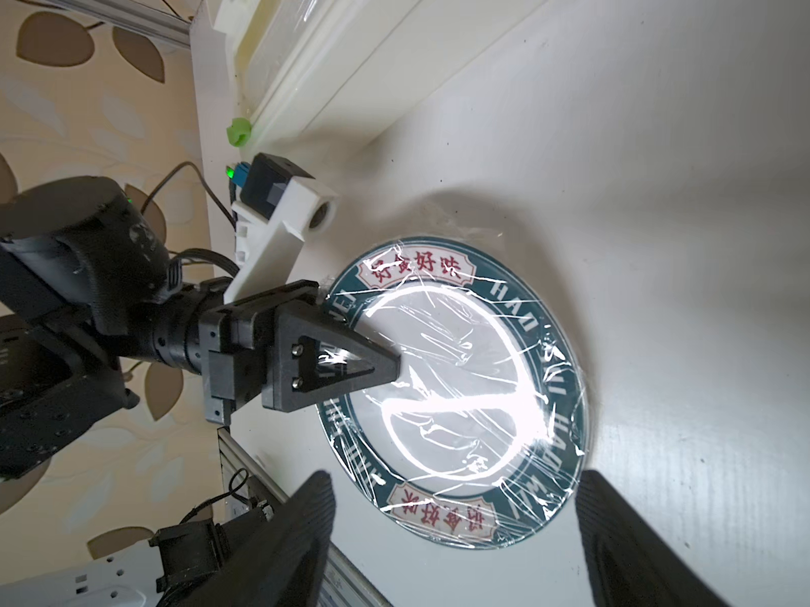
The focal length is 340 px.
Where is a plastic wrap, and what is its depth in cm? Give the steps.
Position in the image: (458, 445)
Opposite edges: (446, 544), (460, 242)
Span in the image = √((460 − 446)² + (544 − 242)²) = 302 px
True span ≈ 17.8 cm
Distance = focal length × true span / span in the image = 340 × 17.8 / 302 = 20.0 cm
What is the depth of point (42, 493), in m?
0.56
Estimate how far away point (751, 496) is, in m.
0.13
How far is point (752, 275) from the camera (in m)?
0.12
